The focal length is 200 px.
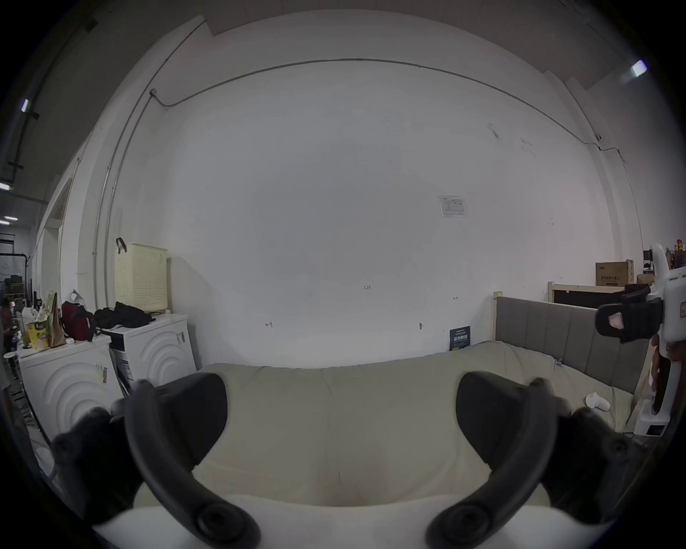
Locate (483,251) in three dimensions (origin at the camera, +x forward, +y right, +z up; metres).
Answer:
(1.248, 1.028, 0.174)

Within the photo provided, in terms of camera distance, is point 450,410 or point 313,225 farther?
point 313,225

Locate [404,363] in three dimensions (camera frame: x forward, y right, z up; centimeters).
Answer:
(109.6, 36.4, -52.4)

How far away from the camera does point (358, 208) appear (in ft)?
4.077

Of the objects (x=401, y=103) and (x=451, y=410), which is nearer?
(x=451, y=410)

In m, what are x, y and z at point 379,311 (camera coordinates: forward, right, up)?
(1.242, 0.225, -0.229)

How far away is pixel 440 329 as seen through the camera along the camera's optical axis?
1.248m

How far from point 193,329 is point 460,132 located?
266.1cm

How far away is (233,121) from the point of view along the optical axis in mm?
1246

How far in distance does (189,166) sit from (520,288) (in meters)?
2.947

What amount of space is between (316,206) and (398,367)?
110.3 cm

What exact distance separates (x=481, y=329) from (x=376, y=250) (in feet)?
3.210

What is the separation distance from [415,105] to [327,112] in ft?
2.427

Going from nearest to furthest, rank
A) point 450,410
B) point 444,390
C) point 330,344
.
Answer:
point 450,410
point 444,390
point 330,344

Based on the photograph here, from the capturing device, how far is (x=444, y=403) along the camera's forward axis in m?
0.639

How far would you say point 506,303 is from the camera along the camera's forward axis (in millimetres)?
1054

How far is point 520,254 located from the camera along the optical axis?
124.1 centimetres

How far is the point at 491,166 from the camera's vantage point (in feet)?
4.081

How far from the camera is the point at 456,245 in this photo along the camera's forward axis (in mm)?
1249

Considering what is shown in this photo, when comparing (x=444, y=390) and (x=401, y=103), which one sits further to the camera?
(x=401, y=103)

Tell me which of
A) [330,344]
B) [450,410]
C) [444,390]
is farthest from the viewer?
[330,344]

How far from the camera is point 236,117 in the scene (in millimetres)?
1246

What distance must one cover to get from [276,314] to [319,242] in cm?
53.4
